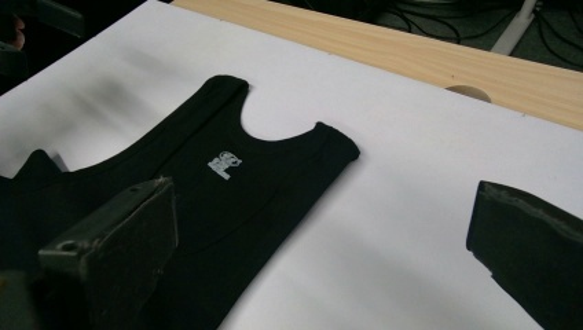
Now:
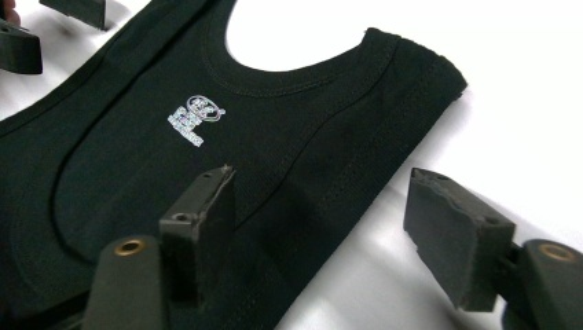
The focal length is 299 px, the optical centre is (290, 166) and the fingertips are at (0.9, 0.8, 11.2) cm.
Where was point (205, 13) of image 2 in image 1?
[228, 104]
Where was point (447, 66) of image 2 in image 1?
[352, 144]
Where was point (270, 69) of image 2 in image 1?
[266, 139]
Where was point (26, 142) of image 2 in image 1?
[118, 175]
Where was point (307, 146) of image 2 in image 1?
[284, 180]
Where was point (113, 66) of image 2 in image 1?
[172, 132]
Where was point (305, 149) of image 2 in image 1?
[283, 182]
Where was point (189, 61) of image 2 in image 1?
[219, 131]
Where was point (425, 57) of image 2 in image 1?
[342, 138]
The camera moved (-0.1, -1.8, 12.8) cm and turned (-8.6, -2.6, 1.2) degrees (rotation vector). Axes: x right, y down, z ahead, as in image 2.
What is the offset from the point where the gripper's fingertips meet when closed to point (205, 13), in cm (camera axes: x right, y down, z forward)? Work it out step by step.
In image 1: (228, 104)
Lens distortion: small
Without the rotation = (228, 104) rotated by (8.6, 2.6, -1.2) degrees = (238, 57)
Parallax in y = 57 - 13 = 44 px
Pixels from centre = 57 - 166 = -109 px
Depth = (focal length * move down - pixels from centre * move ahead) / parallax = (299 * (-1.8) - (-109) * 12.8) / 44 = (-538.2 - (-1395.2)) / 44 = 857 / 44 = 19.5 cm
Right of the camera = (x - centre x) * depth / focal length = (205 - 290) * 19.5 / 299 = -5.5 cm
Down from the camera = (y - centre y) * depth / focal length = (13 - 166) * 19.5 / 299 = -10.0 cm
Offset = (right, down, depth) - fingertips = (-5.5, -10.0, 19.5) - (0.9, 0.8, 11.2) = (-6.4, -10.8, 8.3) cm
Between the fingers? no
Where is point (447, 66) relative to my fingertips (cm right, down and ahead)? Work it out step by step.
In image 1: (352, 144)
Lens distortion: small
Without the rotation = (352, 144) rotated by (8.6, 2.6, -1.2) degrees = (367, 96)
Parallax in x = 367 - 447 = -80 px
Pixels from centre = 367 - 290 = 77 px
Depth = (focal length * move right - pixels from centre * move ahead) / parallax = (299 * (-0.1) - 77 * 12.8) / (-80) = (-29.9 - 985.6) / (-80) = -1015.5 / (-80) = 12.7 cm
Right of the camera = (x - centre x) * depth / focal length = (447 - 290) * 12.7 / 299 = 6.7 cm
Down from the camera = (y - centre y) * depth / focal length = (66 - 166) * 12.7 / 299 = -4.2 cm
Offset = (right, down, depth) - fingertips = (6.7, -4.2, 12.7) - (0.9, 0.8, 11.2) = (5.8, -5.0, 1.5) cm
Between the fingers? no
